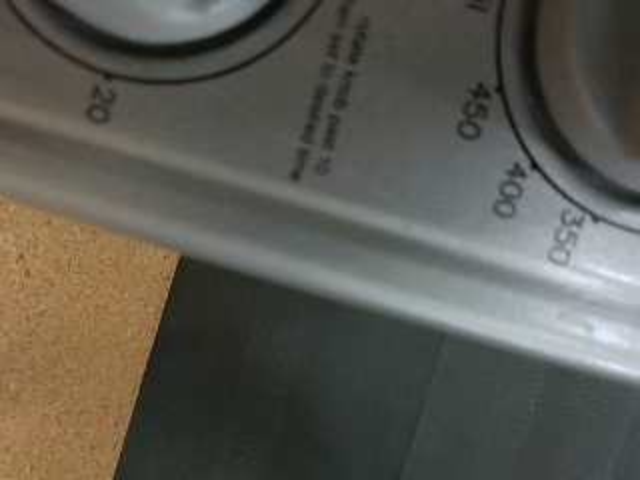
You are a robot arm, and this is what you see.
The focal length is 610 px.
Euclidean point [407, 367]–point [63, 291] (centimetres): 22.2
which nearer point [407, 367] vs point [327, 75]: point [327, 75]
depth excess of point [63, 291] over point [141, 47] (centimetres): 22.9
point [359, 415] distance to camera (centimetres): 42.2
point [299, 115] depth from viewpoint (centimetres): 6.9
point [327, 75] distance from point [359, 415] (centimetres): 38.1
